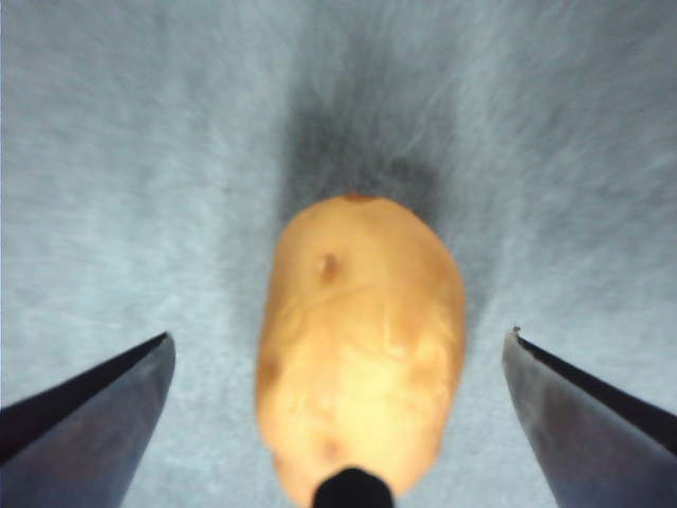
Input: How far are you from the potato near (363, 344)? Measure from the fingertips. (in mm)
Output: about 24 millimetres
